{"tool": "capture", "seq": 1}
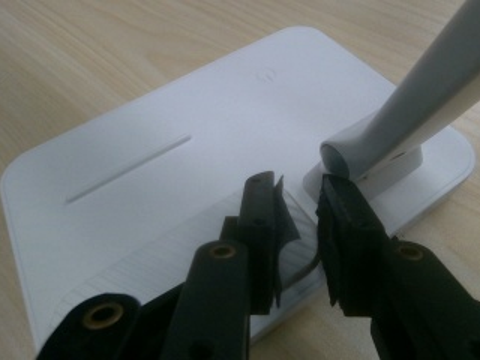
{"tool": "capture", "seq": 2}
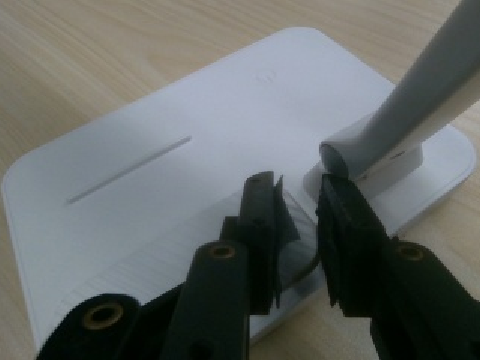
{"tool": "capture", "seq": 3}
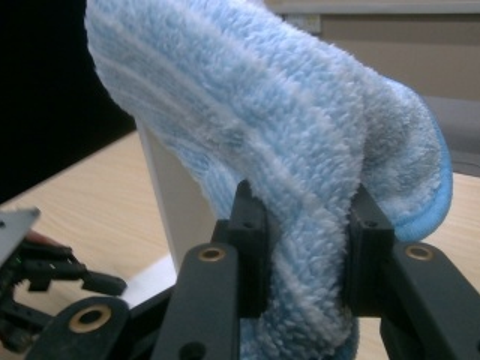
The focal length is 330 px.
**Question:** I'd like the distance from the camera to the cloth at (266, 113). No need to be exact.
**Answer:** around 8 cm

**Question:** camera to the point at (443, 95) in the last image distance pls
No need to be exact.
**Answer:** around 140 cm

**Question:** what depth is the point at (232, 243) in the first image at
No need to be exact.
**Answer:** around 7 cm

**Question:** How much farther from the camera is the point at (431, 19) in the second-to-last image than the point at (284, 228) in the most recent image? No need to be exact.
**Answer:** 11 cm

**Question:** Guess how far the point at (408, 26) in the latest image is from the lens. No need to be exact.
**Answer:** around 132 cm

